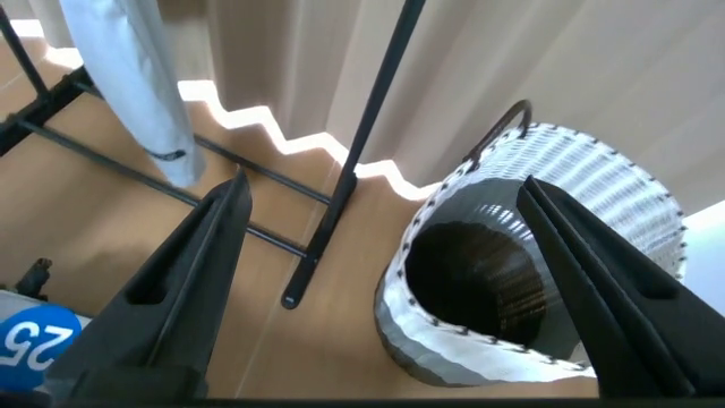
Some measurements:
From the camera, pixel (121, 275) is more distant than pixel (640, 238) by 5 inches.
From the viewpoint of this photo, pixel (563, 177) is 27 inches away.
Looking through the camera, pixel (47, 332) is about 18 inches away.
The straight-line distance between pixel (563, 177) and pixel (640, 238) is 6 inches.
